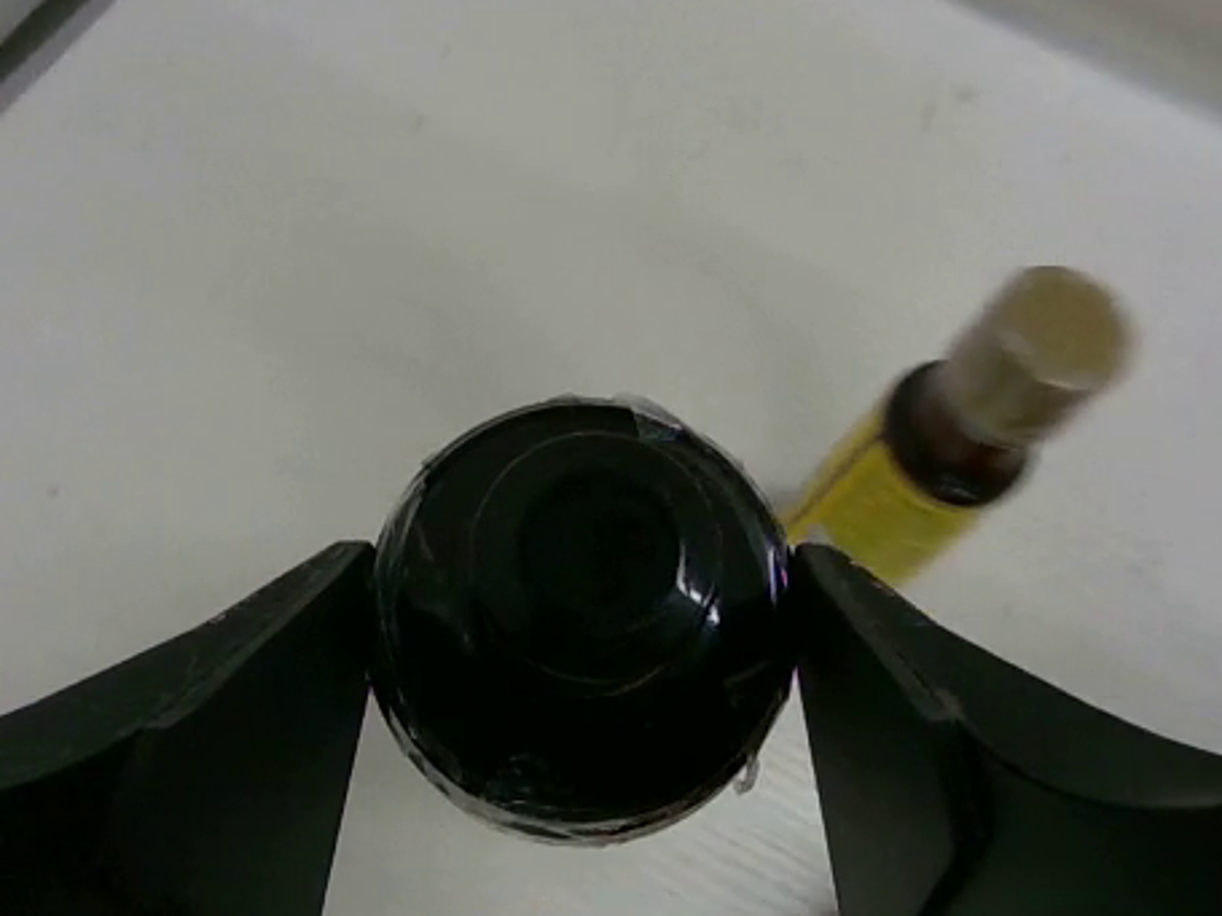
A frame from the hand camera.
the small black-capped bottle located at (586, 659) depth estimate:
13 cm
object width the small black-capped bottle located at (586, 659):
5 cm
